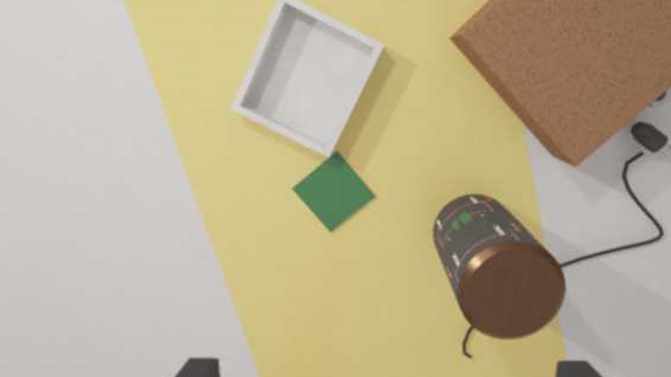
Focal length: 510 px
Compared with the box at pixel (590, 53), the surface at (396, 112) is farther from the lens by six centimetres.
The estimated distance from the can at pixel (497, 268) to the box at pixel (590, 53) is sixteen centimetres.
The z-distance from the camera to the tile at pixel (333, 191) is forty-two centimetres.
The z-distance from the camera to the tray at pixel (306, 75) is forty centimetres.
The plug at pixel (652, 139) lies at roughly thirty-eight centimetres from the camera.
